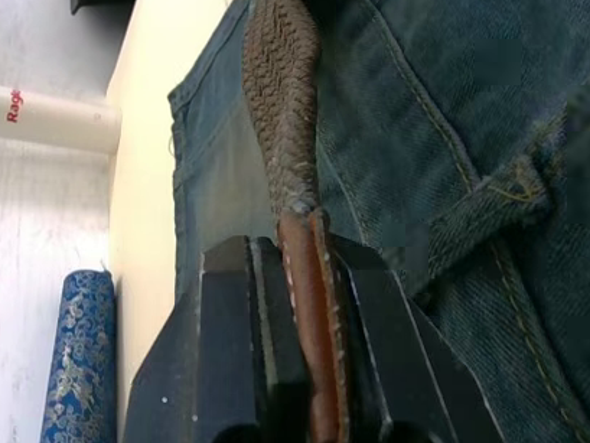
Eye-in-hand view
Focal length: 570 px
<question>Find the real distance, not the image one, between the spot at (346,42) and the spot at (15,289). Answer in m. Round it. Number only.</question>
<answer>0.54</answer>
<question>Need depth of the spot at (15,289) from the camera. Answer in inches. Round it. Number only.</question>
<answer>24</answer>
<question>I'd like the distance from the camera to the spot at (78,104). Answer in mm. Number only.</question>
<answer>694</answer>
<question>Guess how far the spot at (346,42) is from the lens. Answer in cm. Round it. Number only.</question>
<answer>22</answer>
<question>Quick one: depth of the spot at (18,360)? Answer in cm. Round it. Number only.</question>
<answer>58</answer>
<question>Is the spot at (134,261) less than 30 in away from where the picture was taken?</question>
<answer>yes</answer>
